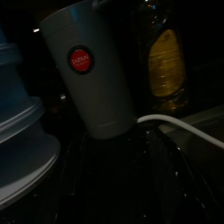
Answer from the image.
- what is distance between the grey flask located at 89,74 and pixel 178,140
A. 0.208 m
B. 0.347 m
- A
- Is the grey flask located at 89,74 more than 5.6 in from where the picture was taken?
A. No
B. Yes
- B
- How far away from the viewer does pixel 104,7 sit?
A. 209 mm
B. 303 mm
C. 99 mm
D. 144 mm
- B
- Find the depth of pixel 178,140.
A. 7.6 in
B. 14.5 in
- B
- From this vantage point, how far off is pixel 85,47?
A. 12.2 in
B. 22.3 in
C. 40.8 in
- A
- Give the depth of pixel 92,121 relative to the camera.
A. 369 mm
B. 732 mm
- A
